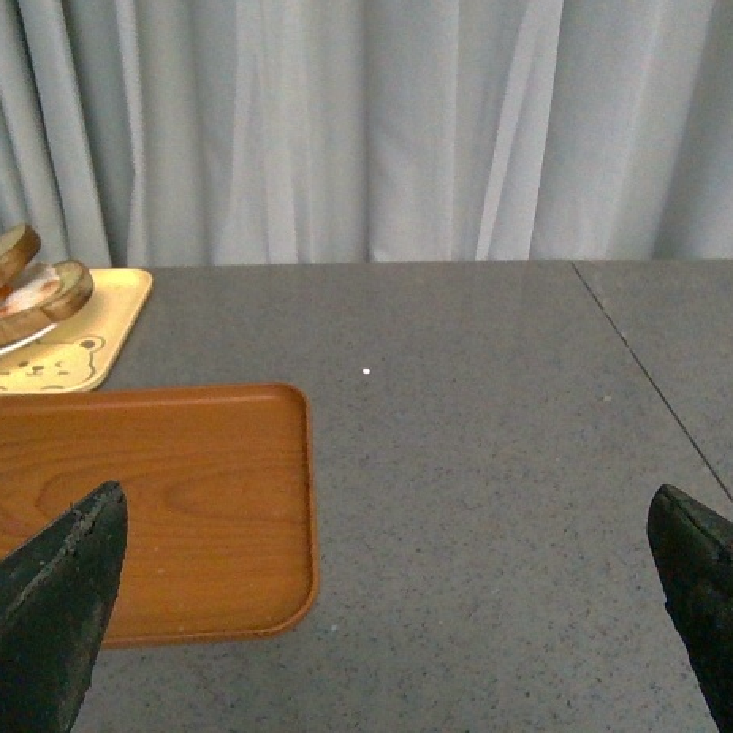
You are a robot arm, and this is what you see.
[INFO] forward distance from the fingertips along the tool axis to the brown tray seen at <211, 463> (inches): 10.9
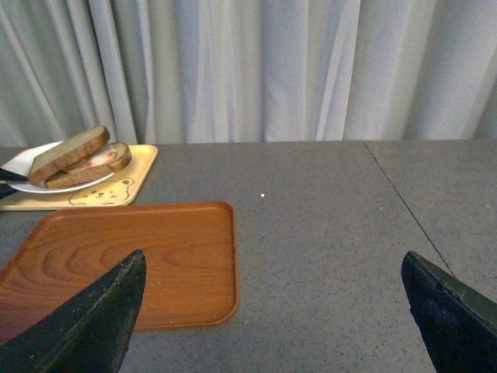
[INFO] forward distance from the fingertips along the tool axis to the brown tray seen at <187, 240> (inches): 10.9
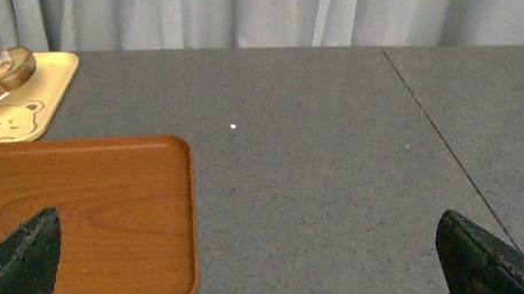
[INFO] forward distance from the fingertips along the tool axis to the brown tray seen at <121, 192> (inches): 11.1
